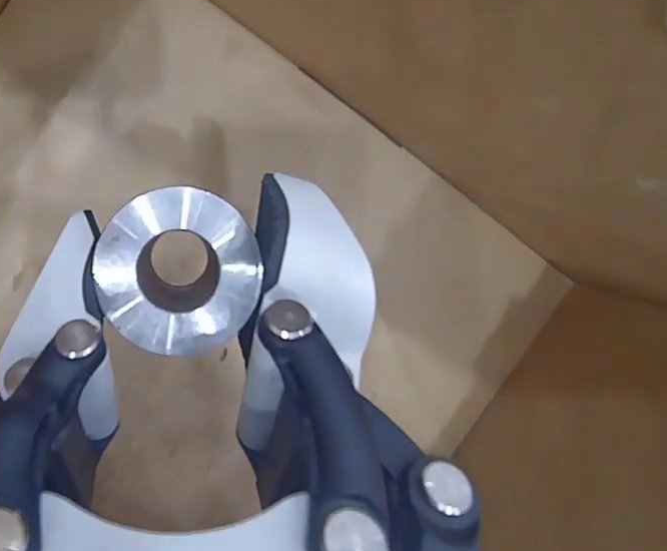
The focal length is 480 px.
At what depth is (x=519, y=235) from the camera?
0.846 ft

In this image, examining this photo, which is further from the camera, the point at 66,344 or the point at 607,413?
the point at 607,413

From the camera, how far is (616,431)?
0.756 ft

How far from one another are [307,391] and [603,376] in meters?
0.204

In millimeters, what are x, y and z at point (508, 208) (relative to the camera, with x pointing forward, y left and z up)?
(232, -74, 27)

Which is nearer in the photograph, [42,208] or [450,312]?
[42,208]

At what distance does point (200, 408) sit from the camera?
0.744 feet

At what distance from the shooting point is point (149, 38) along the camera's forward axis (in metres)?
0.179

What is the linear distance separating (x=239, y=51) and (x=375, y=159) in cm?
7.9

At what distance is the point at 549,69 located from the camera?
12.6 cm

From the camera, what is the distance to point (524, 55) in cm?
12.5

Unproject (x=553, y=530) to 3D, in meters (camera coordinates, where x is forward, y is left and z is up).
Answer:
(0.229, -0.083, -0.099)

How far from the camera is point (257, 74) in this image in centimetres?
19.9

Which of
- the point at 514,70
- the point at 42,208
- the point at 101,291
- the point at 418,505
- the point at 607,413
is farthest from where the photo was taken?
the point at 607,413

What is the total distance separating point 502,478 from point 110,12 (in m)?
0.265

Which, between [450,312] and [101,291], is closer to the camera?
[101,291]

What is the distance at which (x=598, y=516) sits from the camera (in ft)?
0.721

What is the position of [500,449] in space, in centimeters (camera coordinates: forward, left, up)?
(26.4, -7.4, -8.0)

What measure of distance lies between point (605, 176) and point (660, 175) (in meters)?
0.017

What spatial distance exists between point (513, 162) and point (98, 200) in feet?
0.523

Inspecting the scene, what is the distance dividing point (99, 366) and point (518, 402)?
9.01 inches

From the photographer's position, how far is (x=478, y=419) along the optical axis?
0.279m

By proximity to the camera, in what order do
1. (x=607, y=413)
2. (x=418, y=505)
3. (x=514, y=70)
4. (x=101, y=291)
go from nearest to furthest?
(x=418, y=505), (x=101, y=291), (x=514, y=70), (x=607, y=413)
